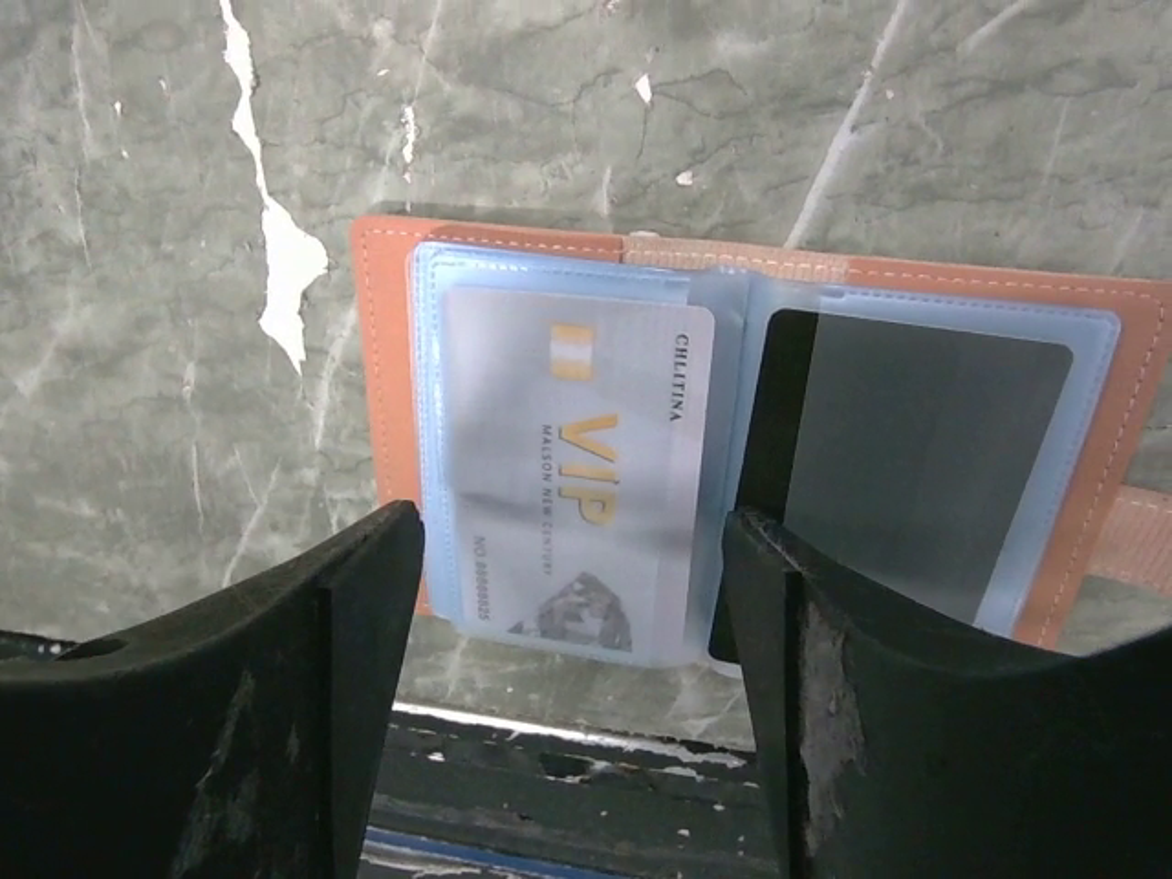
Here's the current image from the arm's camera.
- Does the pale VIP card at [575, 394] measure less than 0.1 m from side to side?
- Yes.
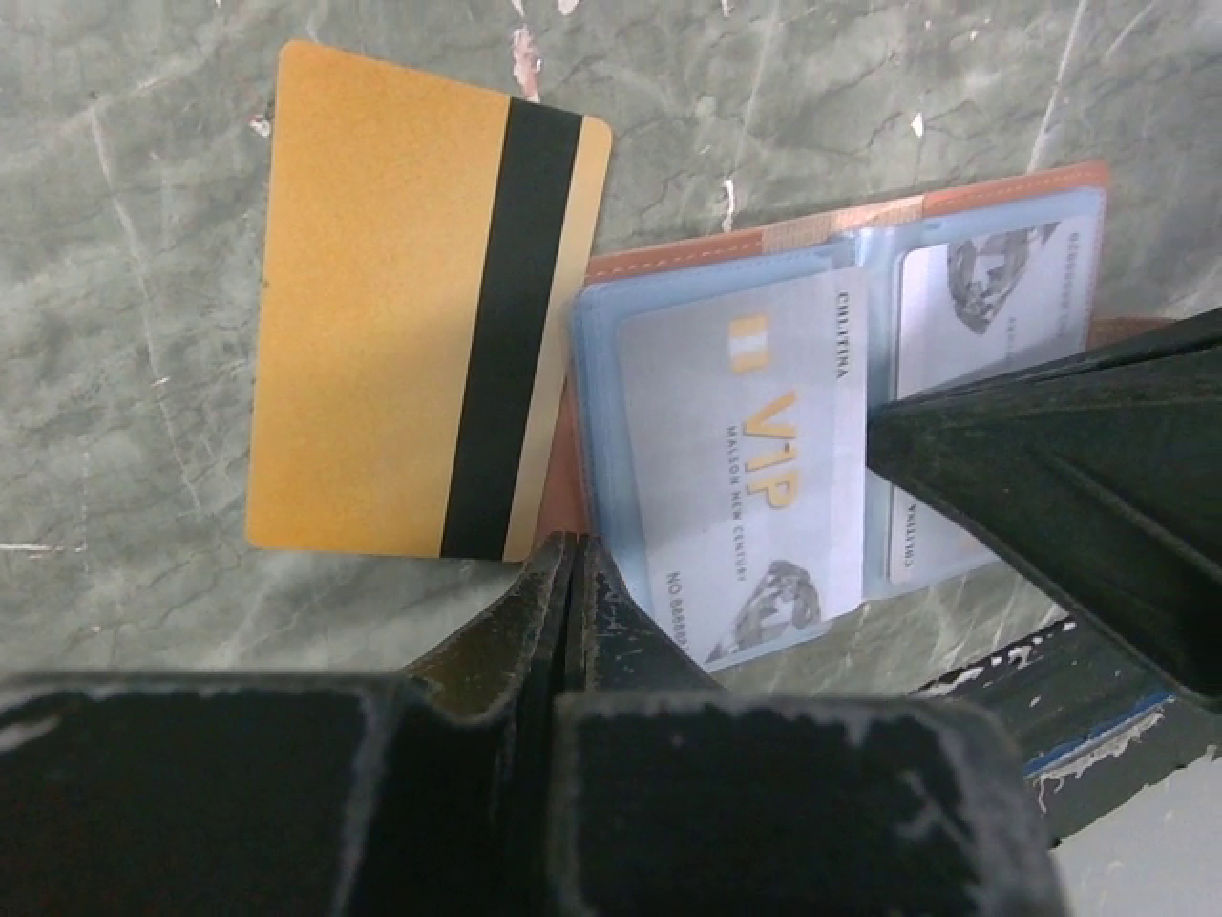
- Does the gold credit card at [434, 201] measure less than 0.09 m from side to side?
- Yes.
